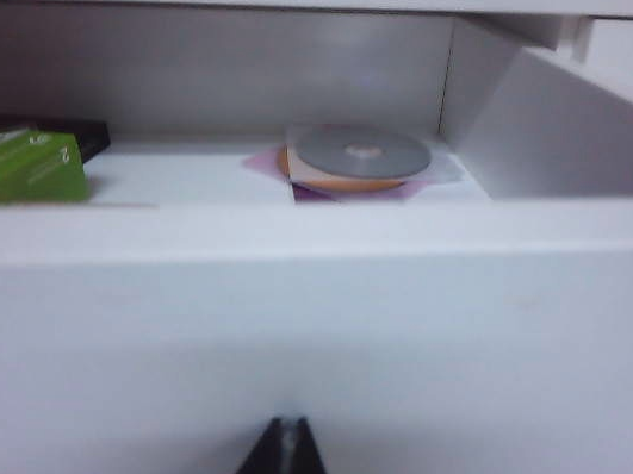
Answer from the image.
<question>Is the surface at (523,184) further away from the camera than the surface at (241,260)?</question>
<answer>Yes.</answer>
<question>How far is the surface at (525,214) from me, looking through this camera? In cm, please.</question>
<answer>10 cm.</answer>
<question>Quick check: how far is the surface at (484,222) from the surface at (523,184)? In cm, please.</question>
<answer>29 cm.</answer>
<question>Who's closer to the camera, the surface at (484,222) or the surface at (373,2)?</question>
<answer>The surface at (484,222).</answer>
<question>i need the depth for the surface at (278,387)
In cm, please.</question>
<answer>10 cm.</answer>
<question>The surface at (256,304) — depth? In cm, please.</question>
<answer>9 cm.</answer>
